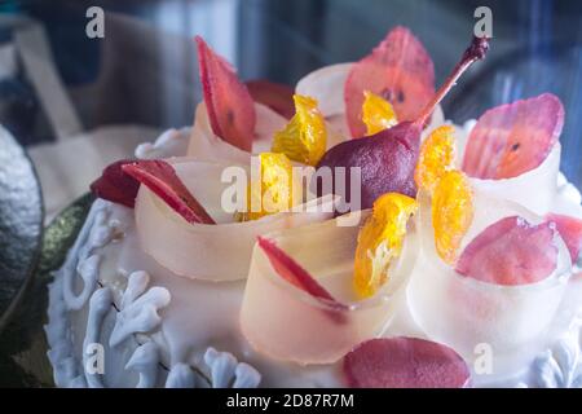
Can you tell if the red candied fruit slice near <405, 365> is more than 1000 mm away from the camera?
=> Nope
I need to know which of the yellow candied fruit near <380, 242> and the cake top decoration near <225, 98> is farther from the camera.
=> cake top decoration
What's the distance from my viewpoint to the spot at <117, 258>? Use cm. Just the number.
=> 53.7
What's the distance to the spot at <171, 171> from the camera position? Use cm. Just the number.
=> 53.0
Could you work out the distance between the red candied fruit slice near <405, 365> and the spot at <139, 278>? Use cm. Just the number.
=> 10.5
